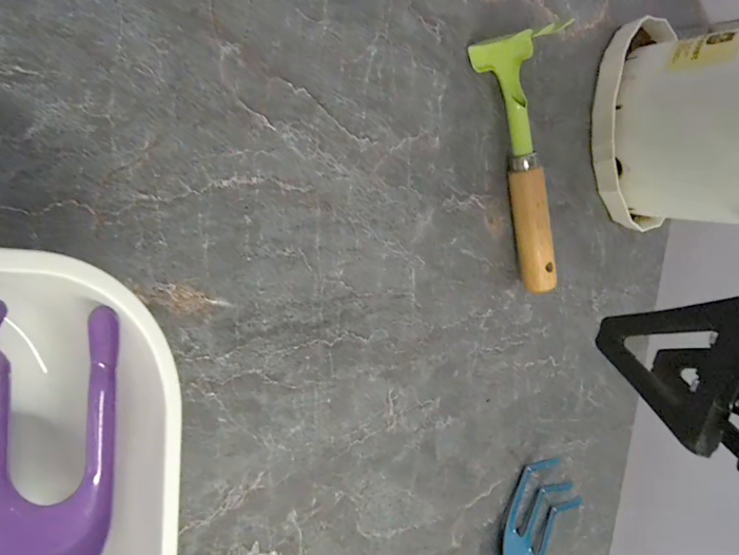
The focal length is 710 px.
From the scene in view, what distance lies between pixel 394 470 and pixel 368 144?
175 mm

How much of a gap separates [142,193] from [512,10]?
0.294 m

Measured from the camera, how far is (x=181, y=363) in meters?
0.299

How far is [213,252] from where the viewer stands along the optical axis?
306mm

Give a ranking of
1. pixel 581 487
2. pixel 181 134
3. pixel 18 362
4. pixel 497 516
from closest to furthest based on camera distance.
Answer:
pixel 18 362 → pixel 181 134 → pixel 497 516 → pixel 581 487

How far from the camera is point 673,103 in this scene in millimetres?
537

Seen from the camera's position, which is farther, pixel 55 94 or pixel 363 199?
pixel 363 199

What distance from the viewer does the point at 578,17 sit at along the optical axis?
538 millimetres

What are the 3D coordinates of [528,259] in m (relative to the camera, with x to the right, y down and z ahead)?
(0.106, -0.011, 0.478)

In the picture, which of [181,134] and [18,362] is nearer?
[18,362]

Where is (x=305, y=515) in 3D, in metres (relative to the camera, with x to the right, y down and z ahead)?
(-0.033, 0.114, 0.361)

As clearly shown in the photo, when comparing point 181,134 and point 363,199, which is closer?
point 181,134

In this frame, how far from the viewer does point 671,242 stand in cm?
72.9

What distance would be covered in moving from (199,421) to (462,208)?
0.697ft

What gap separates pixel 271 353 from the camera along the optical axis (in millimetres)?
335

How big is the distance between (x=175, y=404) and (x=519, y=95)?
32.1 centimetres

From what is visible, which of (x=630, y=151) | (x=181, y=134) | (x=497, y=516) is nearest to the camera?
(x=181, y=134)

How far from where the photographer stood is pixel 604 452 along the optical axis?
2.088ft

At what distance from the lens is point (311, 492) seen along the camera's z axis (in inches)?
14.29

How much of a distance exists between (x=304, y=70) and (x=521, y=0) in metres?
0.207

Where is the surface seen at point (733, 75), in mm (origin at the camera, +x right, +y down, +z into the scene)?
(254, -132, 510)

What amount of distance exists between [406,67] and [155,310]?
0.193 meters

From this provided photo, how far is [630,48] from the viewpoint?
0.596 meters
